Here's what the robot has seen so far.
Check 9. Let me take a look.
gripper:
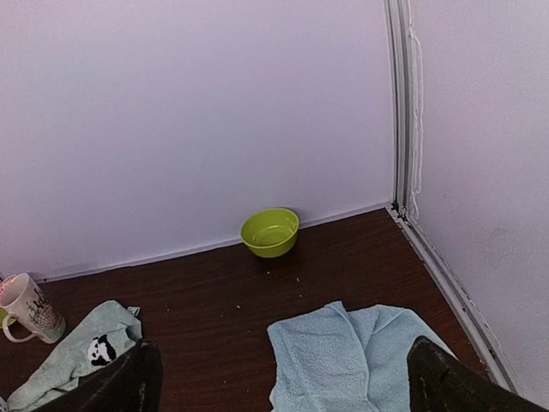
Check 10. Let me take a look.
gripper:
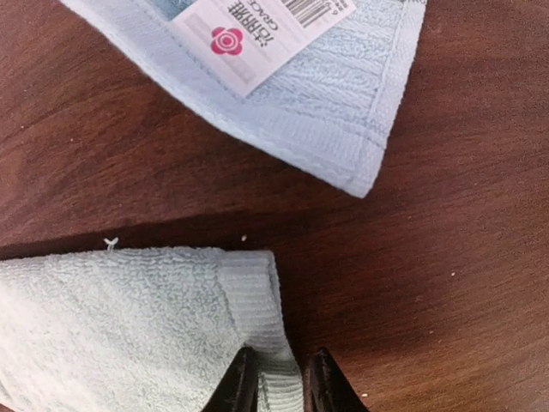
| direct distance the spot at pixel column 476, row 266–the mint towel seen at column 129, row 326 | 13.2 cm |
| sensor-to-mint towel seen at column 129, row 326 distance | 9.4 cm |
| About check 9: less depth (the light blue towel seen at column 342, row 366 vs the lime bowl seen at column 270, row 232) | the light blue towel |
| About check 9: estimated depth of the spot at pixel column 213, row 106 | 47.6 cm |
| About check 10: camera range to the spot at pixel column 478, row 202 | 8.5 cm |
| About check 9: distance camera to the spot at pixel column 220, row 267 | 55.3 cm |
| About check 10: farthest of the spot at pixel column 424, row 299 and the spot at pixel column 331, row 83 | the spot at pixel column 424, row 299 |
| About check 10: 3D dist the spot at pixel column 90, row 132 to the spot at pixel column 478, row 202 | 14.2 cm |
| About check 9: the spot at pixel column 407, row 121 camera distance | 50.8 cm |
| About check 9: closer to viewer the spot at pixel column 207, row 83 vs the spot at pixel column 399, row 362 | the spot at pixel column 399, row 362 |
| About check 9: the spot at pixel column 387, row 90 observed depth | 49.5 cm |
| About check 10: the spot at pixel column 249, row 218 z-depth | 9.1 cm |
